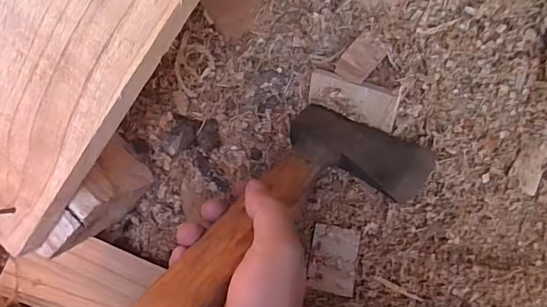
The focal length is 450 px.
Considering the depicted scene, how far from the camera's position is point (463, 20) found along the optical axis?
1.179 feet

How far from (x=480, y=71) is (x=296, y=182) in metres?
0.183

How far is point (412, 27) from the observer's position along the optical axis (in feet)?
1.181

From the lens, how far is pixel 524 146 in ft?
1.190

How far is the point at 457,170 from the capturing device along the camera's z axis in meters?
0.358

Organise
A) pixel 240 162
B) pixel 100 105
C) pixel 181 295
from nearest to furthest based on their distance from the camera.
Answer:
pixel 181 295, pixel 100 105, pixel 240 162

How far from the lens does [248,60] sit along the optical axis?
0.391 metres

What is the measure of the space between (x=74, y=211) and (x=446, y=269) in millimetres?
275

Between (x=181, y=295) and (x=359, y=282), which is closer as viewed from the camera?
(x=181, y=295)

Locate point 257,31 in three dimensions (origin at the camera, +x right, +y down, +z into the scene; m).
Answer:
(-0.014, -0.108, 0.398)

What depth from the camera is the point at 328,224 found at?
0.371 metres

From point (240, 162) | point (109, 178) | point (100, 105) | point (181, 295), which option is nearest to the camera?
point (181, 295)

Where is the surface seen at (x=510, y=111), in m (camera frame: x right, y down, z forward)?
(0.193, -0.034, 0.366)

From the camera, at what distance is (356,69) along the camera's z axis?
0.347 meters

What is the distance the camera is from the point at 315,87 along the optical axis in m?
0.371

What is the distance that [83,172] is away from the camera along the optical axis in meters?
0.291

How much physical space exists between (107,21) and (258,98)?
162 millimetres

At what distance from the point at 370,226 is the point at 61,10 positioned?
0.875 ft

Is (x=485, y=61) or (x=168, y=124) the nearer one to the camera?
(x=485, y=61)

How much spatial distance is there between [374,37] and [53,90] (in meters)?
0.234

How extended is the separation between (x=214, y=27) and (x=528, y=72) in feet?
0.861

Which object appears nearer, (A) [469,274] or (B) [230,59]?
(A) [469,274]

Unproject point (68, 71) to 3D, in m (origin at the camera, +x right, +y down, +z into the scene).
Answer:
(-0.124, -0.049, 0.271)
